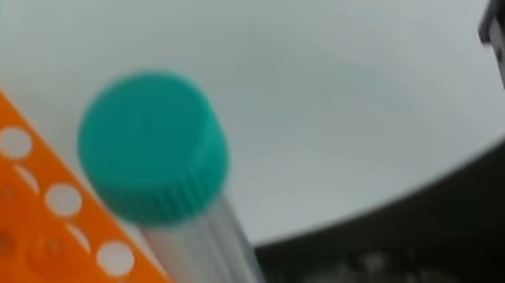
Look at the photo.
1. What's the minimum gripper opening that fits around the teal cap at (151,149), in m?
From the image, the width of the teal cap at (151,149) is estimated at 0.018 m.
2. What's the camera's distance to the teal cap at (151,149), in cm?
Along the camera's viewing axis, the teal cap at (151,149) is 12.8 cm out.
